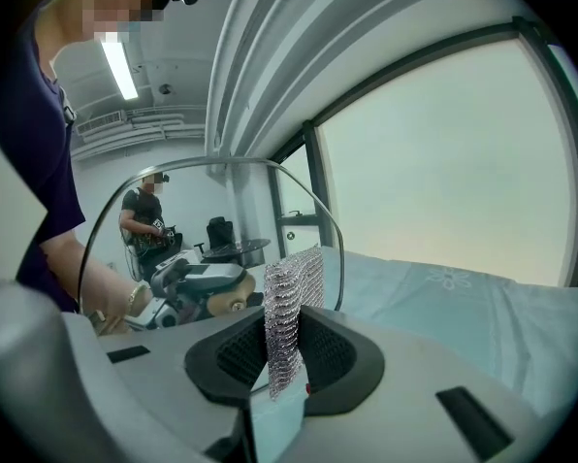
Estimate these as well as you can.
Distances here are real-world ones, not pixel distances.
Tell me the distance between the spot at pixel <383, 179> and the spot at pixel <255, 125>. ~143.2 centimeters
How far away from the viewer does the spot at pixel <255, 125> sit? ~142.1 centimeters
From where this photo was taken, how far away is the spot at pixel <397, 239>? ~79.5 centimeters
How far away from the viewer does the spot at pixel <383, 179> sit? ~80.3 centimeters
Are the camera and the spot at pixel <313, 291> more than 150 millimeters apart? No
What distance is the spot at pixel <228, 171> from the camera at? ~240.5 centimeters
